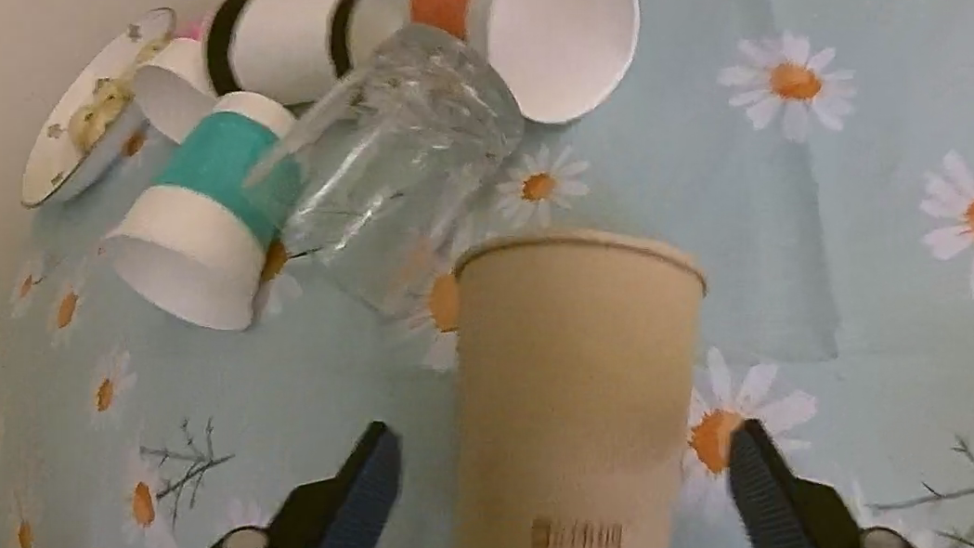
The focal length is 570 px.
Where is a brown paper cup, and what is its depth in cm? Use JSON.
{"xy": [578, 430], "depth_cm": 11.6}
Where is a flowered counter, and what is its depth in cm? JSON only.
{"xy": [892, 193], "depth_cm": 18.0}
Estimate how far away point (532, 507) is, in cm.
11.3
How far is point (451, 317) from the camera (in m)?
0.201
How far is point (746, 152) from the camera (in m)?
0.202
